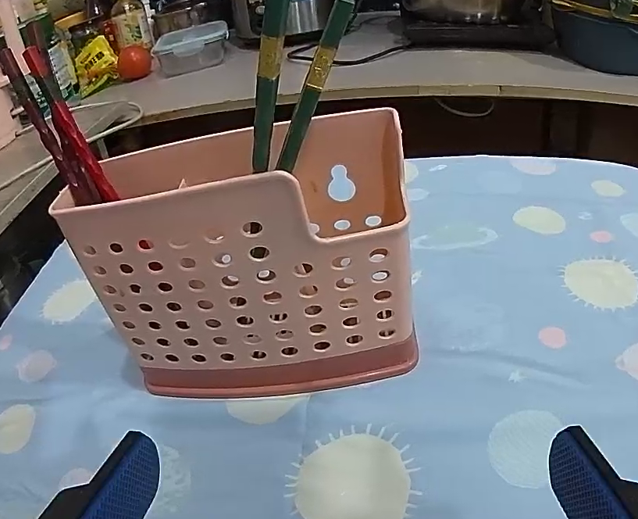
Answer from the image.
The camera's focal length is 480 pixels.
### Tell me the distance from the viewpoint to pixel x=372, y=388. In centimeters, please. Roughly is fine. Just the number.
28

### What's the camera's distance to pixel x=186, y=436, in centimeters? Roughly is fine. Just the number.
28

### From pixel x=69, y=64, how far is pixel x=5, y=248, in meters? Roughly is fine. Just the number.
0.51

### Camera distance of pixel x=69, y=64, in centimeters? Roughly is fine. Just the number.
91

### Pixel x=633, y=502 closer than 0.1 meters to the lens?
yes

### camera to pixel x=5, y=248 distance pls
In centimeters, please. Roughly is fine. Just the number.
61

